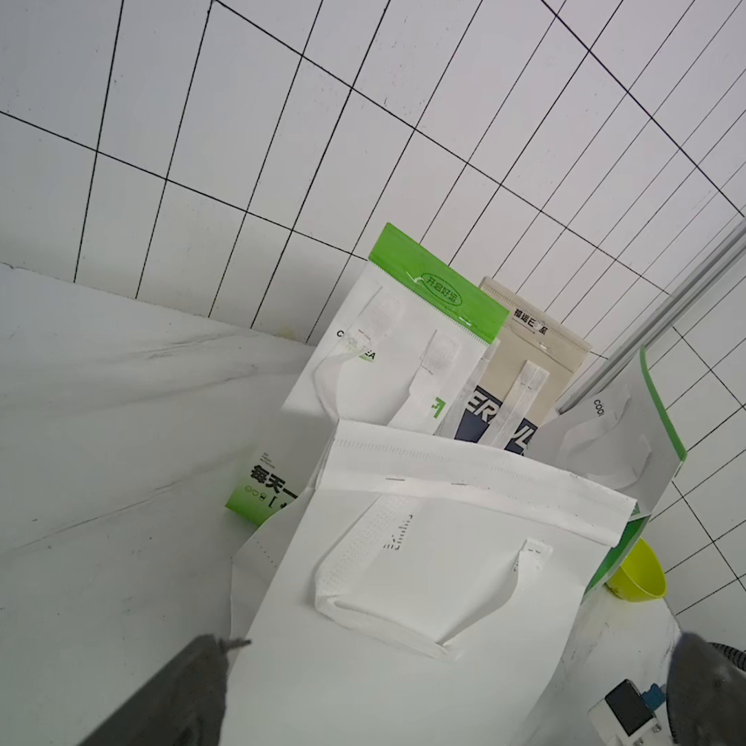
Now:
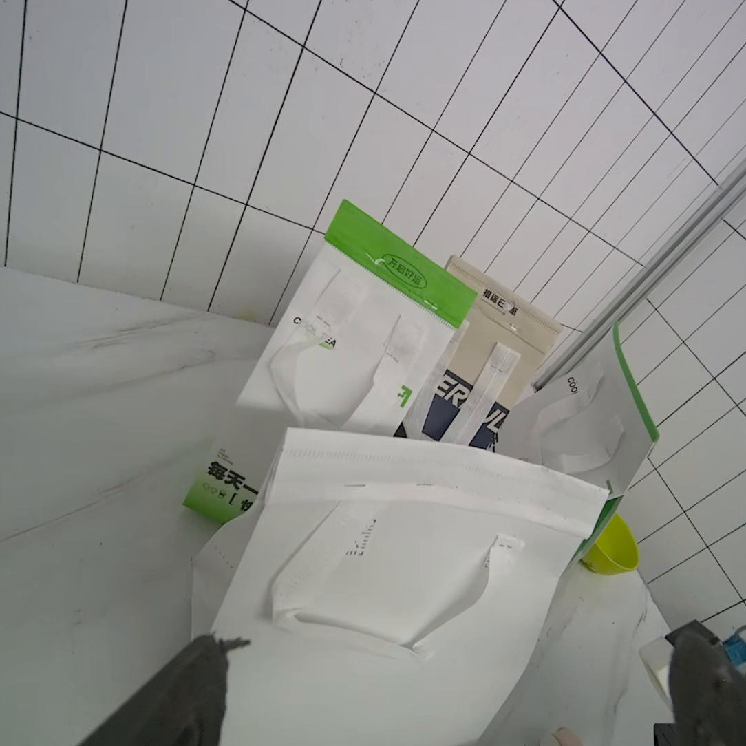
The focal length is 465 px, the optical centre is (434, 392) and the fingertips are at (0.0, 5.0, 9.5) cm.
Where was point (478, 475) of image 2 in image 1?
[510, 477]
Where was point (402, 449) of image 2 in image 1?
[440, 447]
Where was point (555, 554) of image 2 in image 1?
[582, 562]
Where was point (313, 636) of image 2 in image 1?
[351, 625]
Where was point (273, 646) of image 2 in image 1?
[312, 634]
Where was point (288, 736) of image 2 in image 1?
[321, 729]
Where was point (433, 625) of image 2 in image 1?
[463, 625]
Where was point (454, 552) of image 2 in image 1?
[485, 554]
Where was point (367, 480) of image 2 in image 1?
[406, 475]
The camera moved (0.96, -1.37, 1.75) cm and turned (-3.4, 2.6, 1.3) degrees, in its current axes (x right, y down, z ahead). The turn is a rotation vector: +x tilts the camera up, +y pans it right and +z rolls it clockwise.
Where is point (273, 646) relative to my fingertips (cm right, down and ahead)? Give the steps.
Same point in image 1: (312, 634)
Lens distortion: small
Without the rotation = (312, 634) rotated by (3.4, -2.6, -1.3) degrees = (298, 606)
Parallax in y = 606 - 646 = -40 px
Pixels from centre = 606 - 392 = 214 px
Depth = (focal length * move down - pixels from centre * move ahead) / parallax = (465 * (-1.37) - 214 * 1.75) / (-40) = (-637.05 - 374.5) / (-40) = -1011.55 / (-40) = 25.3 cm
Right of the camera: about -8.8 cm
Down from the camera: about 13.0 cm
From the fingertips = (right, down, depth) - fingertips = (-8.8, 13.0, 25.3) - (0.0, 5.0, 9.5) = (-8.8, 8.0, 15.8) cm
Would the fingertips close on that exact spot? no
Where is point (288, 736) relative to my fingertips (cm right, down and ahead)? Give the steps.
Same point in image 1: (321, 729)
Lens distortion: small
Without the rotation = (321, 729) rotated by (3.4, -2.6, -1.3) degrees = (311, 695)
Parallax in y = 695 - 736 = -41 px
Pixels from centre = 695 - 392 = 303 px
Depth = (focal length * move down - pixels from centre * move ahead) / parallax = (465 * (-1.37) - 303 * 1.75) / (-41) = (-637.05 - 530.25) / (-41) = -1167.3 / (-41) = 28.5 cm
Right of the camera: about -9.1 cm
Down from the camera: about 19.8 cm
From the fingertips = (right, down, depth) - fingertips = (-9.1, 19.8, 28.5) - (0.0, 5.0, 9.5) = (-9.1, 14.8, 19.0) cm
Would the fingertips close on that exact spot? no
